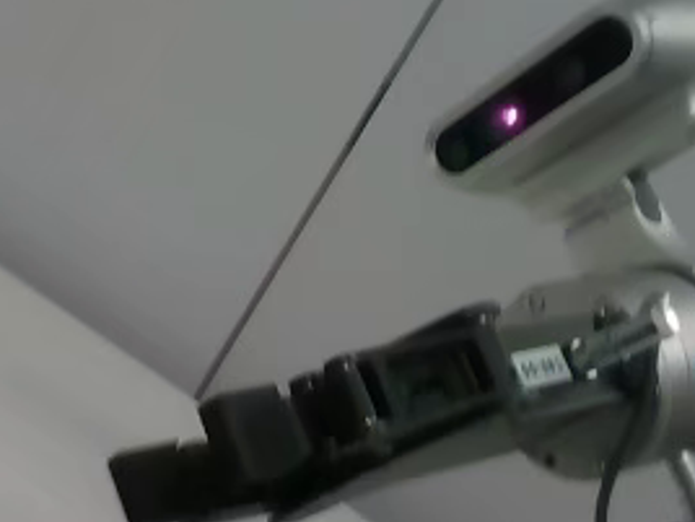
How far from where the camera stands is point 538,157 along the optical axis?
1.653 feet

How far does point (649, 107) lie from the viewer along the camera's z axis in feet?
1.60

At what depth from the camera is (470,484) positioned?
0.88 meters

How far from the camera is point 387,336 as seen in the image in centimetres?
88.8

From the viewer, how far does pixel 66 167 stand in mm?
919

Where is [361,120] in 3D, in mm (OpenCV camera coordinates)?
(8, -78, 886)

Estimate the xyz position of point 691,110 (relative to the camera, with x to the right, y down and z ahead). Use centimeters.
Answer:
(10.2, -4.6, 48.7)

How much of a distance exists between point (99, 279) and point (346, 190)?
155 mm

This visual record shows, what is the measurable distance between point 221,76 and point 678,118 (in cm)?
44.9

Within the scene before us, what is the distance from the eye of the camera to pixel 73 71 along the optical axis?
91.6 cm

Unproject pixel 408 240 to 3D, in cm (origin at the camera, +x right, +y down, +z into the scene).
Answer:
(3.4, -1.2, 88.4)

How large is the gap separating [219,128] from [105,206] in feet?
0.27

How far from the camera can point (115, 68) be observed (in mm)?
911

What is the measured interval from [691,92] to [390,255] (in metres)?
0.41

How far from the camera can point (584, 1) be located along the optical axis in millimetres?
861

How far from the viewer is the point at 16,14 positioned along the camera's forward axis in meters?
0.92

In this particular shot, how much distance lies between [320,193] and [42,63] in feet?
0.61

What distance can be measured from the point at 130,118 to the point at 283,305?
0.463 ft
